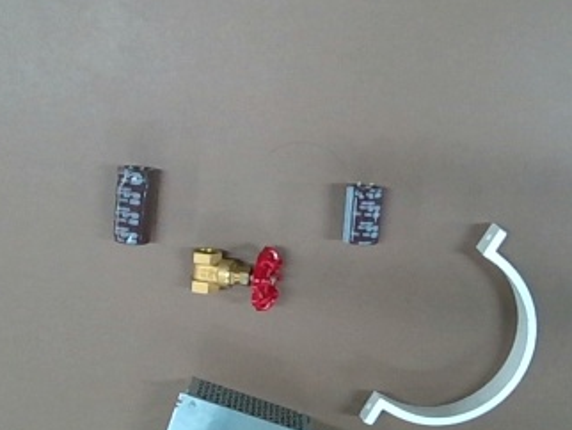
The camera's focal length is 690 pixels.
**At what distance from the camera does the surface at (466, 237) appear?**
58.2cm

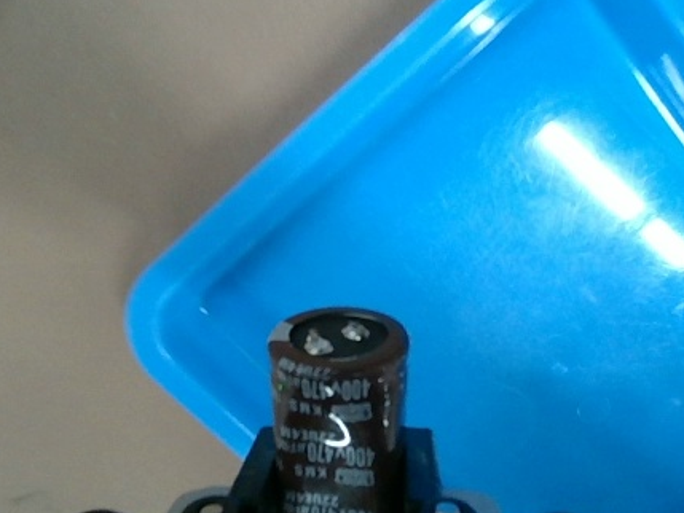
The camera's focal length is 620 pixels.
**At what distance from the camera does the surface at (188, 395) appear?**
27.3cm

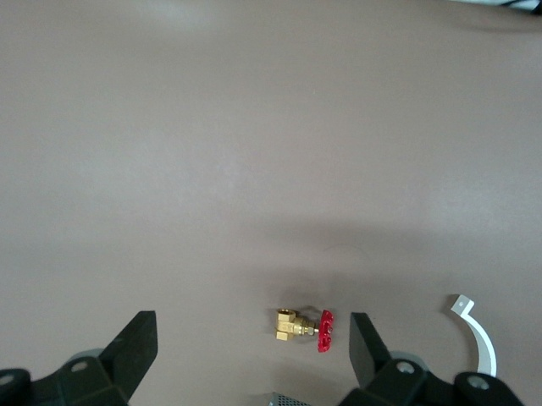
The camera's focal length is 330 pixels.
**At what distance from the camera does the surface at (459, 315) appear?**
44.4cm

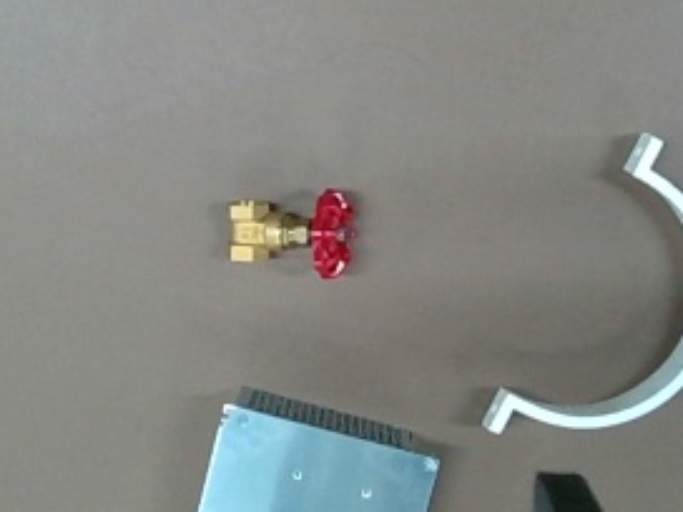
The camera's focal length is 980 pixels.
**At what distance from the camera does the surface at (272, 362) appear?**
61.1cm

